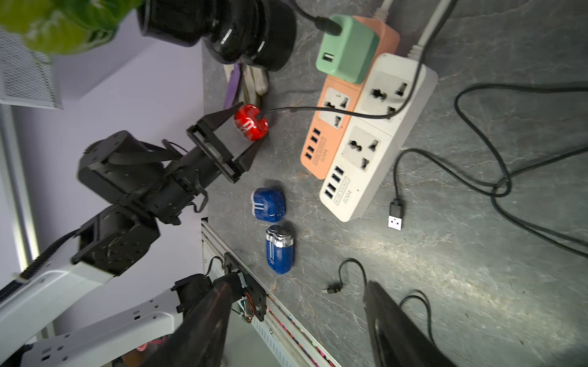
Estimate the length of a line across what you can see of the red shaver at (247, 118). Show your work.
True size: about 5.7 cm
Opposite edges: (240, 107), (261, 137)
Apparent size = sqrt((261 - 240)^2 + (137 - 107)^2) = 37 px
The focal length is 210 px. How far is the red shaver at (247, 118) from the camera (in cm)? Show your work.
Depth = focal length * true size / apparent size = 210 * 5.7 / 37 = 32.4 cm
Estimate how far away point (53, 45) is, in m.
0.143
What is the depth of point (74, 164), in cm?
50.3
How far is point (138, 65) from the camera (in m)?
0.539
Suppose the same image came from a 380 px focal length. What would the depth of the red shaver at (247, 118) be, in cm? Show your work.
Depth = focal length * true size / apparent size = 380 * 5.7 / 37 = 58.5 cm
